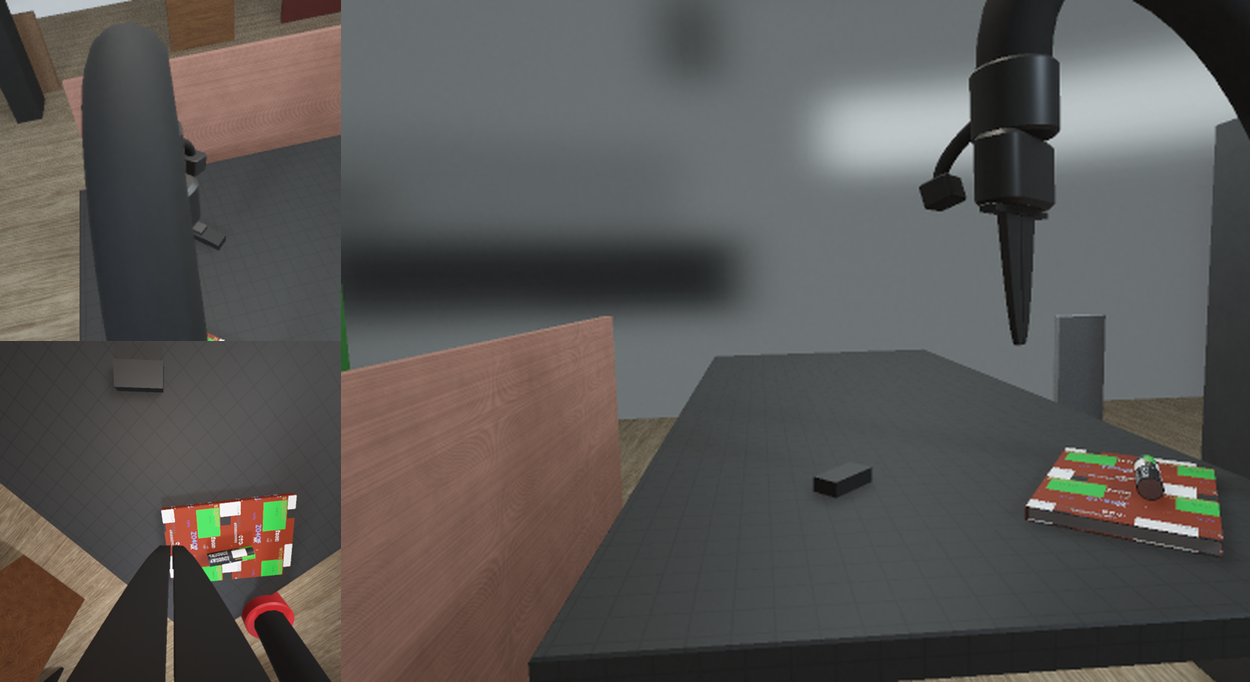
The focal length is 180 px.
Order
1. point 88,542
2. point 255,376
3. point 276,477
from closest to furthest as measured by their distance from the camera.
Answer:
point 255,376 < point 276,477 < point 88,542

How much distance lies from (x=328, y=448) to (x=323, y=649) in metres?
2.289

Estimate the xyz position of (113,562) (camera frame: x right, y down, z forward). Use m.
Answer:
(-0.101, 0.091, 0.318)

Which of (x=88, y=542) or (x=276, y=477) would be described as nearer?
(x=276, y=477)

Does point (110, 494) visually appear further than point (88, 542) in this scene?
No

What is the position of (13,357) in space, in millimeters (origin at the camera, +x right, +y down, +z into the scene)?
(-200, -195, 228)

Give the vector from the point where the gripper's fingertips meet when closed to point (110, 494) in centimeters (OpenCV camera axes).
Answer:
(-9.4, -5.5, 14.1)

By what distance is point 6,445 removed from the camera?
260 millimetres

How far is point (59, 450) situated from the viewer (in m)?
0.262

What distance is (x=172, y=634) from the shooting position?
1.616m

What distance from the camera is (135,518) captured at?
29.3 cm

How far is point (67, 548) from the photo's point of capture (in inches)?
53.64

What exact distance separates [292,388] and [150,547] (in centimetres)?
30.5

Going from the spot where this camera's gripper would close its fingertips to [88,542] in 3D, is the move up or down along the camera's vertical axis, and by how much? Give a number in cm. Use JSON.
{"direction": "down", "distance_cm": 2.5}

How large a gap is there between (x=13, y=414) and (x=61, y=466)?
87 mm

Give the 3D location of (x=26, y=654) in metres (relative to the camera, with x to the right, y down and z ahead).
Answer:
(-0.801, 0.798, 1.004)

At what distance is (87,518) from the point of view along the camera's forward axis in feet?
0.962

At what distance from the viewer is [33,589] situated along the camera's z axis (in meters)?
1.255

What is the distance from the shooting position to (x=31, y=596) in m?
1.221

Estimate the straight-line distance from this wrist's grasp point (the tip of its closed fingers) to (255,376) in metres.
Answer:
0.249

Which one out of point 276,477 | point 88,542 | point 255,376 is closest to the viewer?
point 255,376

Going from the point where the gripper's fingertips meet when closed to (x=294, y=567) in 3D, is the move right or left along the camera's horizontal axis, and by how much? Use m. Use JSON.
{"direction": "right", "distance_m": 0.219}

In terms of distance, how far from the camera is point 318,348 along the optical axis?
0.224 m

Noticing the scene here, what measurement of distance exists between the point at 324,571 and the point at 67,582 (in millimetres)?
2046

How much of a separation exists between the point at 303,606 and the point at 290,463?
178.6cm

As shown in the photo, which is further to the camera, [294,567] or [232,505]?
[294,567]

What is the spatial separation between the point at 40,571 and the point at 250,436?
5.520ft
